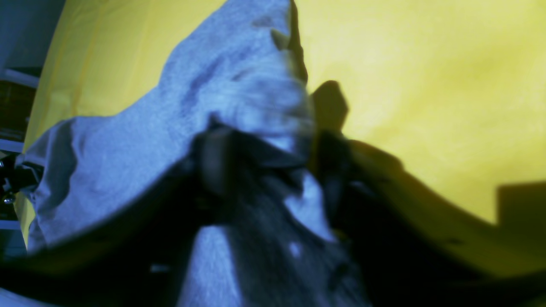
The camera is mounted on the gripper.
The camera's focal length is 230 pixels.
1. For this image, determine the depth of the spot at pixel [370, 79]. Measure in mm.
127 mm
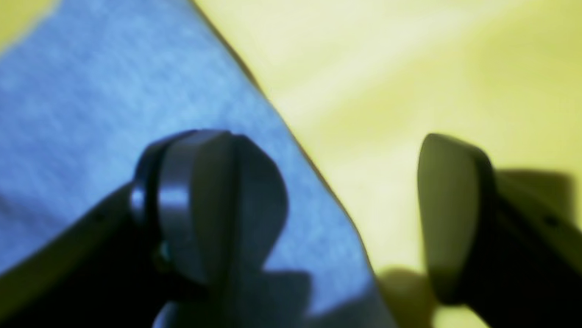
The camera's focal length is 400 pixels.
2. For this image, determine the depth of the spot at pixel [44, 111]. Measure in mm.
150 mm
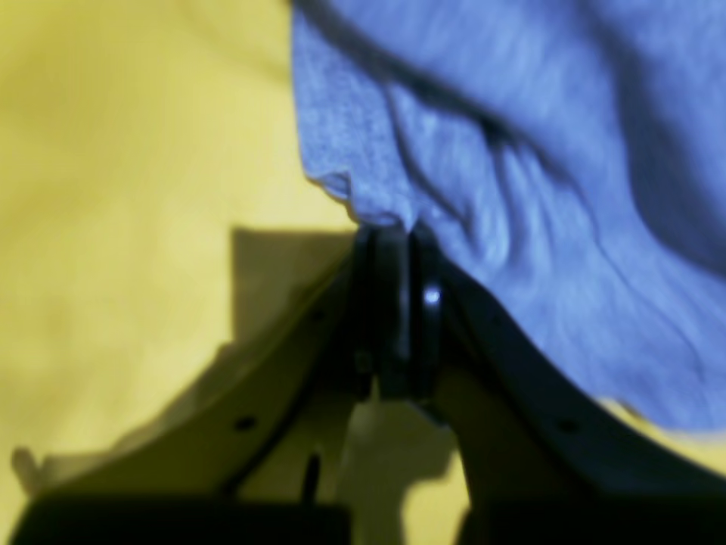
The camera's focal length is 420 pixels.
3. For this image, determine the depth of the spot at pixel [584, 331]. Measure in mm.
131 mm
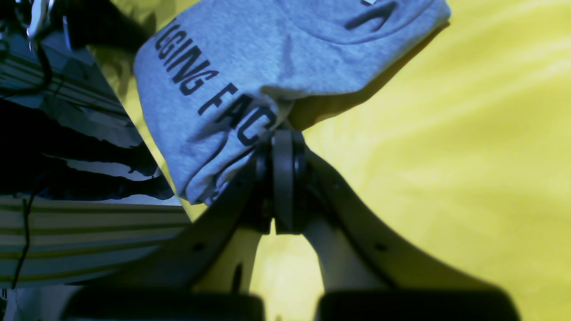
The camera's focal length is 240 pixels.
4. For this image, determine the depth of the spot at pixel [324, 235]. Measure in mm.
82 mm
